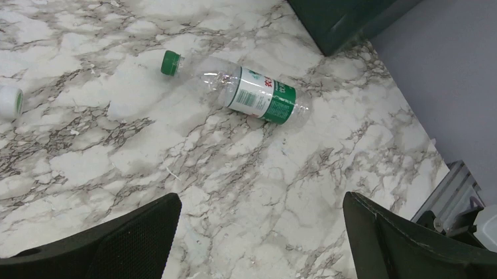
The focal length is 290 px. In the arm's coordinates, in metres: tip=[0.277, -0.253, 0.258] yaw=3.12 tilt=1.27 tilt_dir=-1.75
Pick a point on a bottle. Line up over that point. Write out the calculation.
Bottle: pixel (236, 89)
Spot straight below the gripper: (176, 240)
Gap right in the picture ≈ 0.049 m
Gap up in the picture ≈ 0.202 m
Picture right, in the arm's axes = (cos(yaw), sin(yaw)) = (cos(3.12), sin(3.12)) = (-1.000, 0.022)
Picture up, in the arm's axes = (-sin(yaw), cos(yaw)) = (-0.022, -1.000)
Move = gap right * picture right + gap up * picture up = 0.049 * (-1.000, 0.022) + 0.202 * (-0.022, -1.000) = (-0.053, -0.201) m
Goal = tip + move = (0.277, -0.253) + (-0.053, -0.201) = (0.224, -0.454) m
Distance to move = sqrt((-0.053)^2 + (-0.201)^2) = 0.208 m
Already lined up (within 0.02 m)? 0.208 >= 0.02, so no
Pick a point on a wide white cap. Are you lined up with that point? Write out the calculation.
Wide white cap: pixel (6, 94)
Spot straight below the gripper: (176, 240)
Gap right in the picture ≈ -0.187 m
Gap up in the picture ≈ 0.131 m
Picture right, in the arm's axes = (cos(yaw), sin(yaw)) = (cos(3.12), sin(3.12)) = (-1.000, 0.022)
Picture up, in the arm's axes = (-sin(yaw), cos(yaw)) = (-0.022, -1.000)
Move = gap right * picture right + gap up * picture up = -0.187 * (-1.000, 0.022) + 0.131 * (-0.022, -1.000) = (0.184, -0.135) m
Goal = tip + move = (0.277, -0.253) + (0.184, -0.135) = (0.461, -0.388) m
Distance to move = sqrt(0.184^2 + (-0.135)^2) = 0.228 m
Lined up (within 0.02 m)? 0.228 >= 0.02, so no
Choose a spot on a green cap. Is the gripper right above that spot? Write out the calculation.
Green cap: pixel (171, 57)
Spot straight below the gripper: (176, 240)
Gap right in the picture ≈ -0.040 m
Gap up in the picture ≈ 0.227 m
Picture right, in the arm's axes = (cos(yaw), sin(yaw)) = (cos(3.12), sin(3.12)) = (-1.000, 0.022)
Picture up, in the arm's axes = (-sin(yaw), cos(yaw)) = (-0.022, -1.000)
Move = gap right * picture right + gap up * picture up = -0.040 * (-1.000, 0.022) + 0.227 * (-0.022, -1.000) = (0.035, -0.228) m
Goal = tip + move = (0.277, -0.253) + (0.035, -0.228) = (0.312, -0.481) m
Distance to move = sqrt(0.035^2 + (-0.228)^2) = 0.231 m
Lined up (within 0.02 m)? 0.231 >= 0.02, so no
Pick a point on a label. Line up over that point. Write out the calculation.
Label: pixel (265, 97)
Spot straight below the gripper: (176, 240)
Gap right in the picture ≈ 0.092 m
Gap up in the picture ≈ 0.198 m
Picture right, in the arm's axes = (cos(yaw), sin(yaw)) = (cos(3.12), sin(3.12)) = (-1.000, 0.022)
Picture up, in the arm's axes = (-sin(yaw), cos(yaw)) = (-0.022, -1.000)
Move = gap right * picture right + gap up * picture up = 0.092 * (-1.000, 0.022) + 0.198 * (-0.022, -1.000) = (-0.096, -0.196) m
Goal = tip + move = (0.277, -0.253) + (-0.096, -0.196) = (0.181, -0.449) m
Distance to move = sqrt((-0.096)^2 + (-0.196)^2) = 0.218 m
Already lined up (within 0.02 m)? 0.218 >= 0.02, so no
